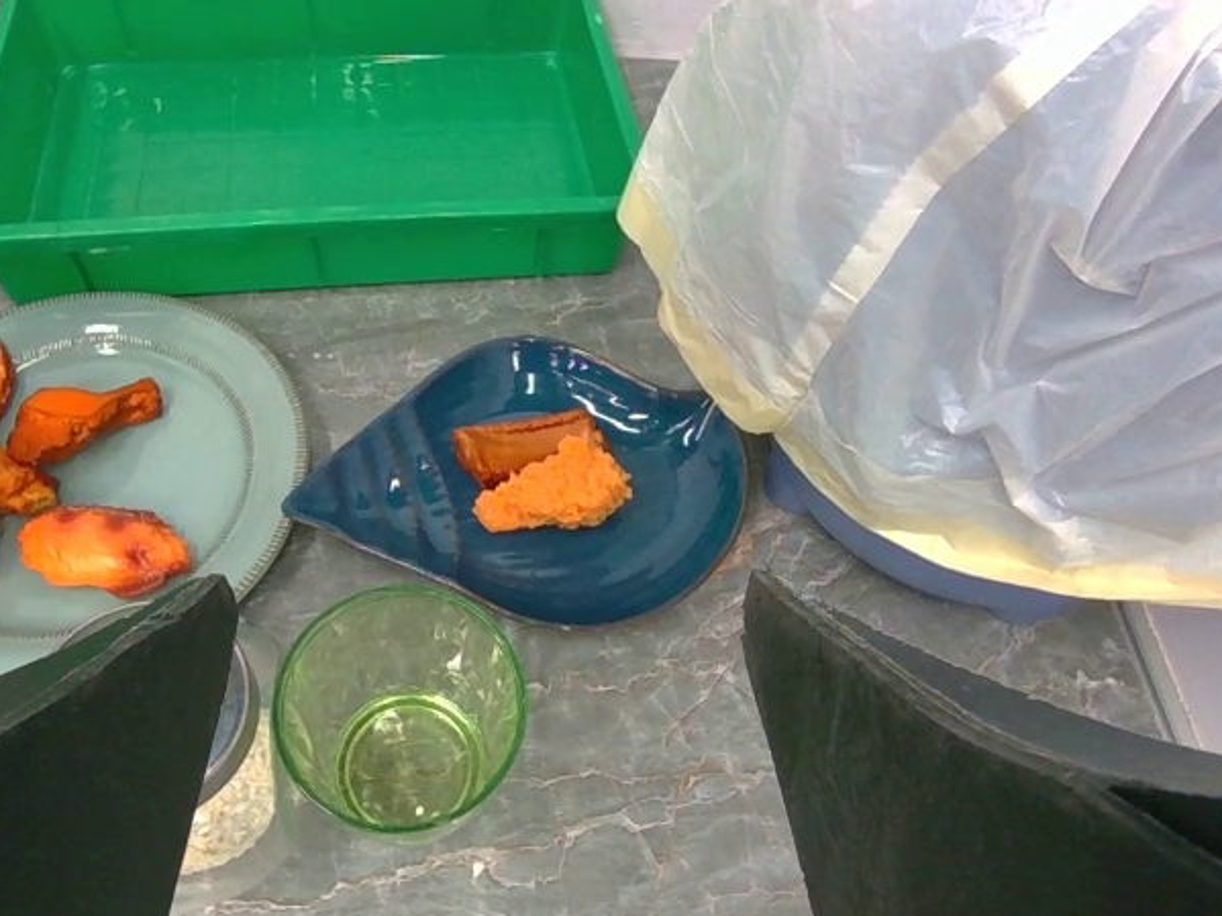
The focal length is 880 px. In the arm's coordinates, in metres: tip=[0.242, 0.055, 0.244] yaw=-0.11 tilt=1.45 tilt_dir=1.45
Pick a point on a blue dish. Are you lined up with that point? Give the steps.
Blue dish: at (386, 494)
Where the gripper would land if lowered straight down: (472, 800)
Error right in the image: about -0.040 m
Error up in the image: about 0.156 m
Image right, in the arm's axes = (cos(yaw), sin(yaw)) = (cos(-0.11), sin(-0.11)) = (0.994, -0.110)
Image up, in the arm's axes = (-sin(yaw), cos(yaw)) = (0.110, 0.994)
Move = error right * image right + error up * image up = -0.040 * (0.994, -0.110) + 0.156 * (0.110, 0.994) = (-0.023, 0.159) m
Target = tip + move = (0.242, 0.055) + (-0.023, 0.159) = (0.219, 0.214) m
Distance to move = sqrt((-0.023)^2 + 0.159^2) = 0.161 m
Lined up (within 0.02 m)? 0.161 >= 0.02, so no
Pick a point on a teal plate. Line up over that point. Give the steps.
Teal plate: at (207, 468)
Where the gripper would land if lowered straight down: (472, 800)
Error right in the image: about -0.129 m
Error up in the image: about 0.173 m
Image right, in the arm's axes = (cos(yaw), sin(yaw)) = (cos(-0.11), sin(-0.11)) = (0.994, -0.110)
Image up, in the arm's axes = (-sin(yaw), cos(yaw)) = (0.110, 0.994)
Move = error right * image right + error up * image up = -0.129 * (0.994, -0.110) + 0.173 * (0.110, 0.994) = (-0.109, 0.186) m
Target = tip + move = (0.242, 0.055) + (-0.109, 0.186) = (0.133, 0.241) m
Distance to move = sqrt((-0.109)^2 + 0.186^2) = 0.216 m
Lined up before moving (within 0.02 m)? 0.216 >= 0.02, so no
